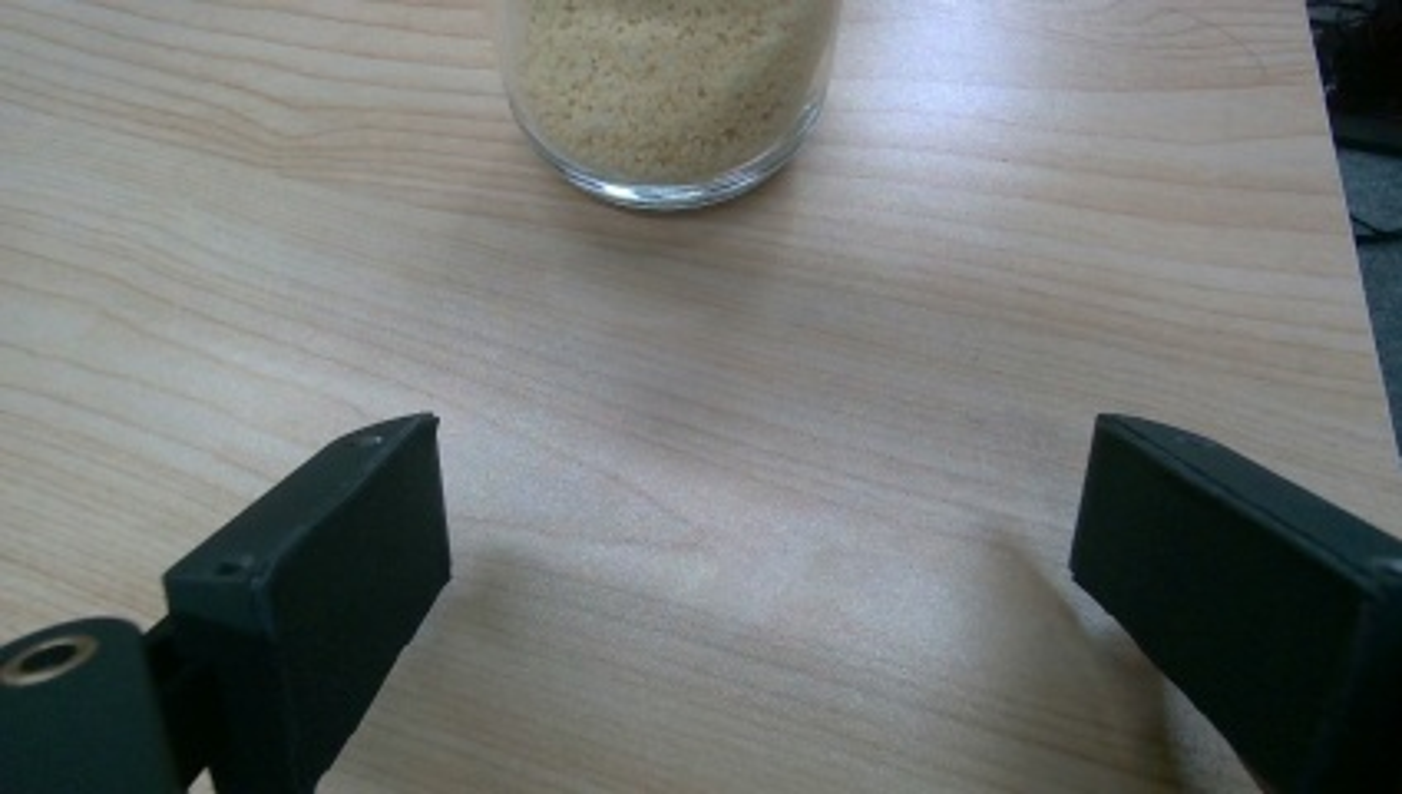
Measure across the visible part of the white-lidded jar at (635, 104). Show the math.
Physical size ≈ 5.3 cm
Edges: (514, 104), (821, 104)
Apparent size = 821 - 514 = 307 px
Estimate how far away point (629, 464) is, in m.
0.112
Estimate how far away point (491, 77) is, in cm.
15.7
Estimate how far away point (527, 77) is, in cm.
12.0
